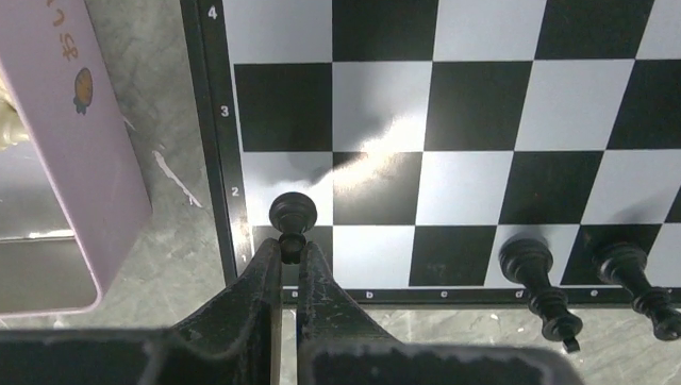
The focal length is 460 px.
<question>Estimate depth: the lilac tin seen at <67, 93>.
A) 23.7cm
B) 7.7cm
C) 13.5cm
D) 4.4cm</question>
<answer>C) 13.5cm</answer>
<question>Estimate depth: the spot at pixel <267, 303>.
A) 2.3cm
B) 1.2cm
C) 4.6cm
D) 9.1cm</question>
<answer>D) 9.1cm</answer>
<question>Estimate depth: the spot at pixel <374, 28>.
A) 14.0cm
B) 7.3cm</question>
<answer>A) 14.0cm</answer>
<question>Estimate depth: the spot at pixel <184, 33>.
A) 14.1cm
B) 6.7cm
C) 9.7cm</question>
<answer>A) 14.1cm</answer>
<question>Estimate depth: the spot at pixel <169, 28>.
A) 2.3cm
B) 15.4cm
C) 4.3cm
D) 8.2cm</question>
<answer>B) 15.4cm</answer>
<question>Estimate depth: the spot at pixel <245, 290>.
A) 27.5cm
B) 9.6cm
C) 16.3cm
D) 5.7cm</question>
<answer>B) 9.6cm</answer>
